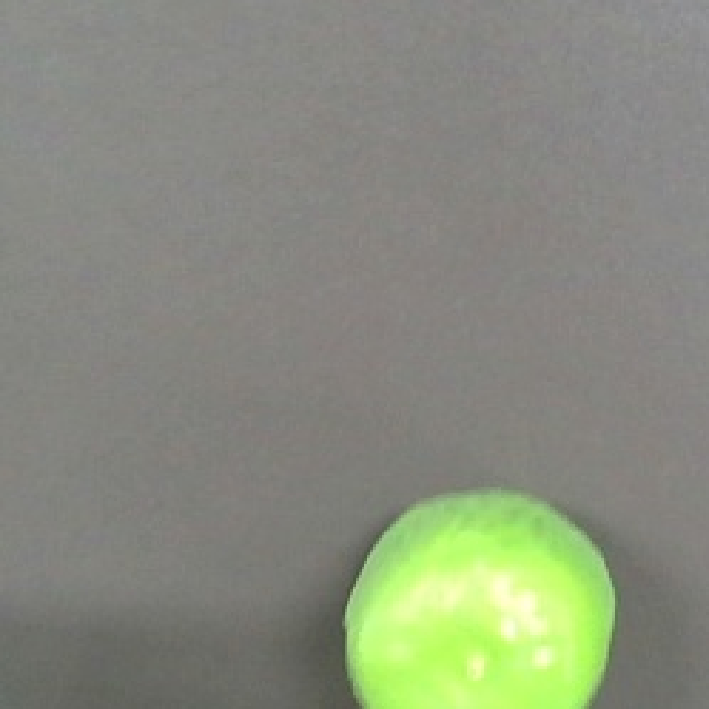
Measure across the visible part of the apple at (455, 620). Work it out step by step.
Physical size ≈ 7.1 cm
Endpoints: (359, 572), (596, 691)
Size in pixels = √((596 − 359)² + (691 − 572)²) = 265 px
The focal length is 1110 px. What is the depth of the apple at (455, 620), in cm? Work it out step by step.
Distance from the camera = focal length × physical size ÷ size in pixels = 1110 × 7.1 ÷ 265 = 29.7 cm
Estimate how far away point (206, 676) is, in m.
0.347
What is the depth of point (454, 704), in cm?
27.8
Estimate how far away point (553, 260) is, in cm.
32.5
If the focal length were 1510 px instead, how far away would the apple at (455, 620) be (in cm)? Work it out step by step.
Distance from the camera = focal length × physical size ÷ size in pixels = 1510 × 7.1 ÷ 265 = 40.5 cm
